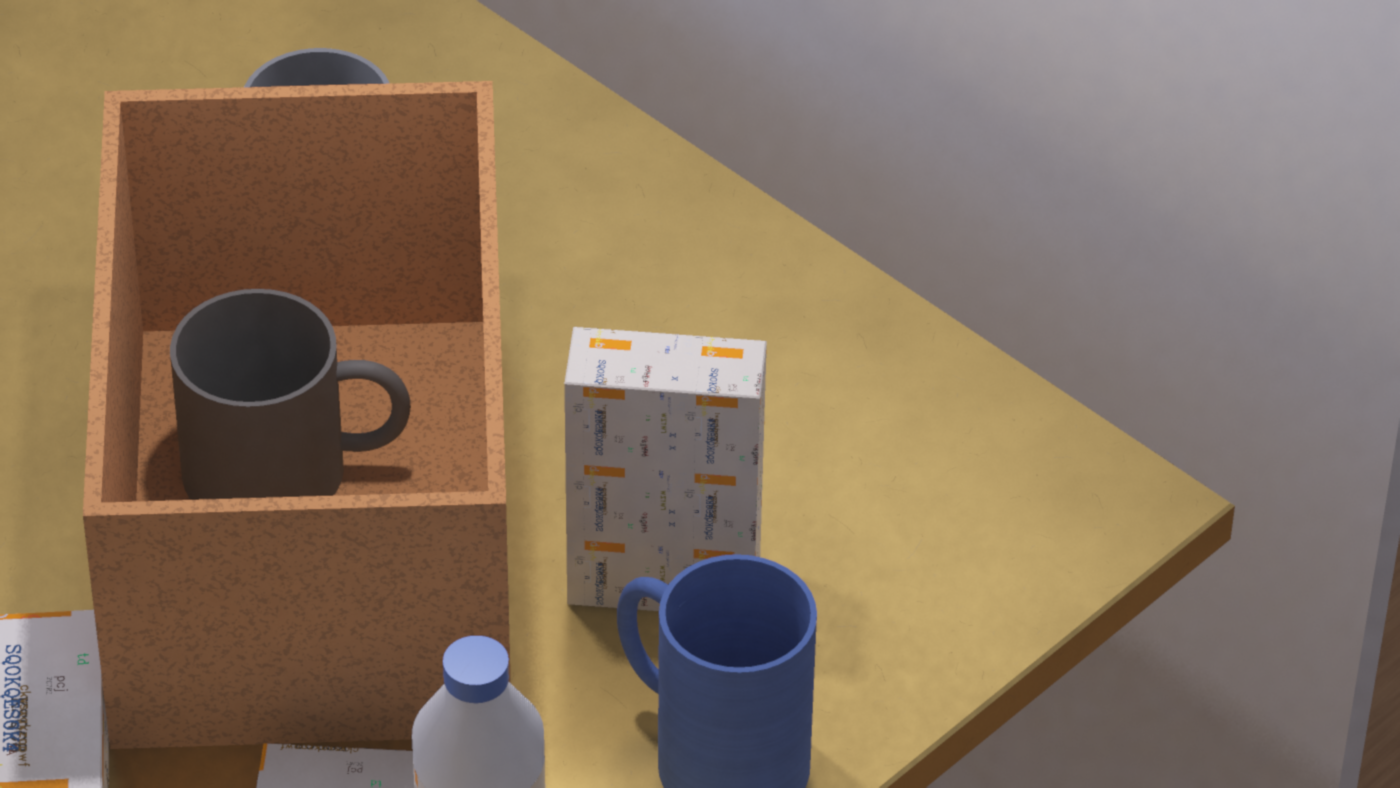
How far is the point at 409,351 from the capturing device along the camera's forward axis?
2.593m

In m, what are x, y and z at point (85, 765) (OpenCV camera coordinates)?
(-0.298, 0.180, 2.339)

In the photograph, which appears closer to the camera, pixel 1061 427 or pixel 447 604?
pixel 447 604

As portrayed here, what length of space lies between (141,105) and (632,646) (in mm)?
386

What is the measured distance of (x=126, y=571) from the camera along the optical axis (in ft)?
7.568

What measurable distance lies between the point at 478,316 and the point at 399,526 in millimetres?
330

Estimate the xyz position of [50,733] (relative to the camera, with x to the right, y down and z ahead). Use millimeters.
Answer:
(-317, 166, 2353)

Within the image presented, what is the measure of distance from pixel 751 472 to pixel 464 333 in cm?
27.4

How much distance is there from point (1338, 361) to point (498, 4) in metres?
0.674

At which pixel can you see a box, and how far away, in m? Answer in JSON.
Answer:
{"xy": [659, 457], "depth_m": 2.385}

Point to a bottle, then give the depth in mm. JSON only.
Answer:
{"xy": [478, 725], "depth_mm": 2224}

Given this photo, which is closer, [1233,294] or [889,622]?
[889,622]

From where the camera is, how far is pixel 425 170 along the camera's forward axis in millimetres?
2527

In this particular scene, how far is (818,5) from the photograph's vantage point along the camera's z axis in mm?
2790

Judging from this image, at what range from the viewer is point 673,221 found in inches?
105.14

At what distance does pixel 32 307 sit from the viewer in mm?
2617

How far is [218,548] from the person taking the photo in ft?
7.541

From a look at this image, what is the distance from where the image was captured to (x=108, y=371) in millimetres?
2352

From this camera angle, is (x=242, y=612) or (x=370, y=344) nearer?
(x=242, y=612)
